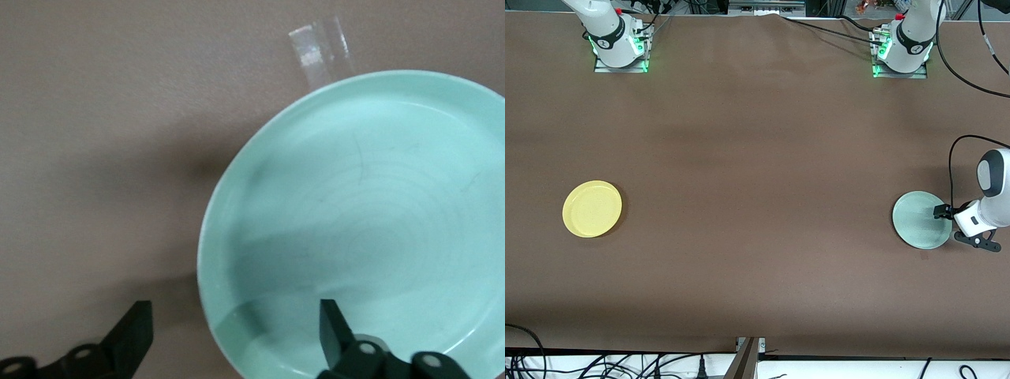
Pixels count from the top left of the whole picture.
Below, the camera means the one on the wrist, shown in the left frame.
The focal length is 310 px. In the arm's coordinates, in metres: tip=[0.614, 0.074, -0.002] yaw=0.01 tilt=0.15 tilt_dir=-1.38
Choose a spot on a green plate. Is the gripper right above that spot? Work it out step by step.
Green plate: pixel (355, 230)
Where the gripper would land: (236, 308)
Error right in the image ≈ 0.062 m
Error up in the image ≈ 0.043 m
Image right, in the arm's axes = (cos(yaw), sin(yaw)) = (cos(0.01), sin(0.01)) = (1.000, 0.010)
Image up, in the arm's axes = (-sin(yaw), cos(yaw)) = (-0.010, 1.000)
Move = error right · image right + error up · image up = 0.062 · (1.000, 0.010) + 0.043 · (-0.010, 1.000) = (0.062, 0.044) m
Target = tip + move = (0.614, 0.074) + (0.062, 0.044) = (0.676, 0.118) m
Distance to move = √(0.062² + 0.044²) = 0.076 m
Lined up (within 0.02 m)? 0.076 ≥ 0.02, so no
